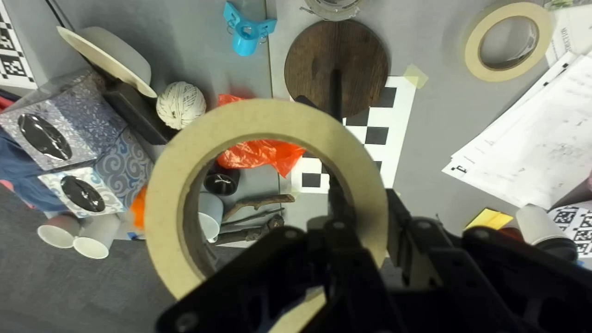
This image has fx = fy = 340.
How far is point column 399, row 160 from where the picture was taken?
0.685 m
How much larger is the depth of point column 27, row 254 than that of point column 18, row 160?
1.665 m
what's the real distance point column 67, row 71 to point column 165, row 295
2.323 m
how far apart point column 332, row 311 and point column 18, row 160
0.818 m
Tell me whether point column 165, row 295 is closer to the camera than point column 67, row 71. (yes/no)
No
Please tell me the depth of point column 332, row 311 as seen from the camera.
0.088 m
